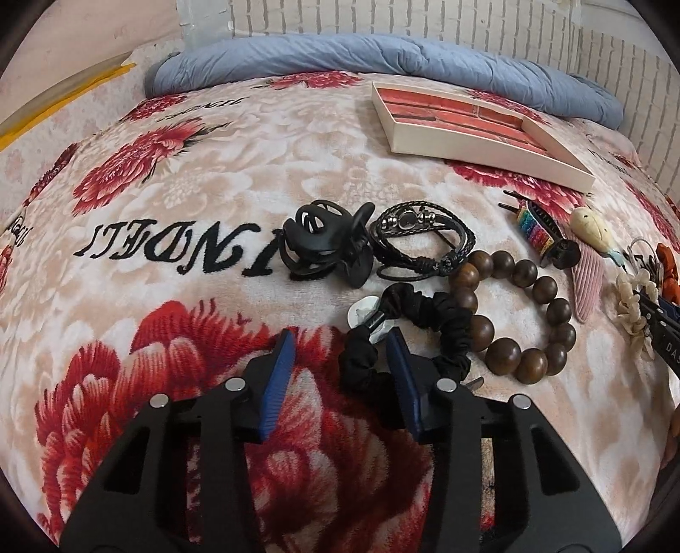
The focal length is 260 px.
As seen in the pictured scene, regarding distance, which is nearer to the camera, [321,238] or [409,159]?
[321,238]

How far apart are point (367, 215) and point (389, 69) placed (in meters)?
0.80

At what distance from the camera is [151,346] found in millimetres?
114

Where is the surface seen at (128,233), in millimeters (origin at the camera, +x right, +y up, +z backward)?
(-192, 34, -181)

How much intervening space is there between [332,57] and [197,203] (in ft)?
2.39

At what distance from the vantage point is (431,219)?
17.5 centimetres

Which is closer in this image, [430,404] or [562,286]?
[430,404]

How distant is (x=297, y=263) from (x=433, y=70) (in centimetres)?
84.8

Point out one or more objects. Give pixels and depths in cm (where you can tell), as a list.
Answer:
- brown wooden bead bracelet (523, 315)
- bed (204, 179): 22.8 cm
- black fabric scrunchie (442, 315): 11.5 cm

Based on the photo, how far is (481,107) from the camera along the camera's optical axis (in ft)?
1.25

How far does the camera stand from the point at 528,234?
17.6cm

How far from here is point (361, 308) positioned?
12.7cm

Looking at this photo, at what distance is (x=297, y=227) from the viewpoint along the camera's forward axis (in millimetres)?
133

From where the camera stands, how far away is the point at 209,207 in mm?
199

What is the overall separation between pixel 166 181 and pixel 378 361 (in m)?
0.28

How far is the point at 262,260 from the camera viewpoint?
0.16m

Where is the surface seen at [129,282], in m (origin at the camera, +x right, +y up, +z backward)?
(-0.153, -0.008, -0.146)

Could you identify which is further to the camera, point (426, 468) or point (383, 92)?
point (383, 92)
